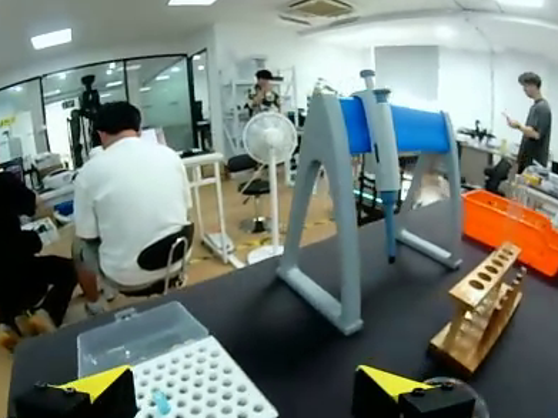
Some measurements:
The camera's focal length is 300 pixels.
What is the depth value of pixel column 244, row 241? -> 2.37m
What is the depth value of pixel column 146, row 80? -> 5.06m
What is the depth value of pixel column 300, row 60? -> 5.18m
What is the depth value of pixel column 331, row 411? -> 0.24m
